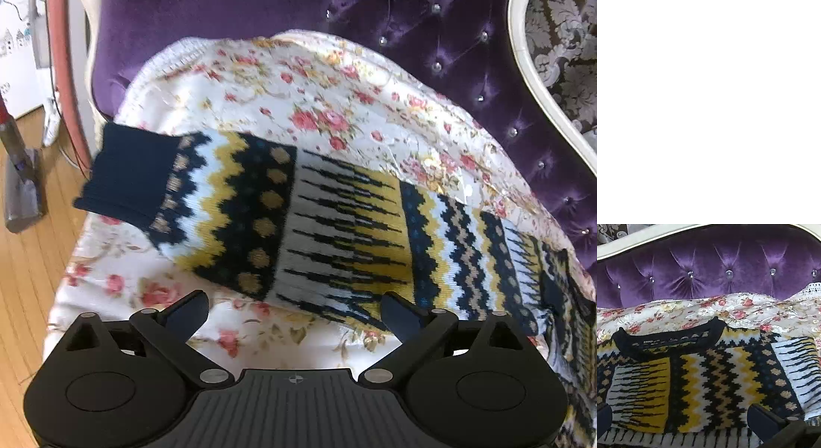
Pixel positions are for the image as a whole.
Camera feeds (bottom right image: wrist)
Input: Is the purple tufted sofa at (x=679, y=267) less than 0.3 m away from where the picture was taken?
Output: nope
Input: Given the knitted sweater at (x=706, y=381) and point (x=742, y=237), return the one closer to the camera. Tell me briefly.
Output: The knitted sweater at (x=706, y=381), I think.
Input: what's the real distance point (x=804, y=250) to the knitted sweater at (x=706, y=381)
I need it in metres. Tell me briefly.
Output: Roughly 0.358 m.
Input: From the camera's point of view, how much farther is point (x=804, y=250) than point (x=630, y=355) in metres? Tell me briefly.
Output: Something like 0.090 m.
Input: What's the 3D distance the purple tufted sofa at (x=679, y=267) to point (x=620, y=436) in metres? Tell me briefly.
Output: About 0.364 m.
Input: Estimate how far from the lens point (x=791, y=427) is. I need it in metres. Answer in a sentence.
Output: Point (x=791, y=427) sits about 0.080 m away.
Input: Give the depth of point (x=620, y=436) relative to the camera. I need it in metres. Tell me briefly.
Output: 0.186 m, roughly.
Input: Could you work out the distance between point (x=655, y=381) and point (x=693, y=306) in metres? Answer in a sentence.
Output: They're about 0.205 m apart.
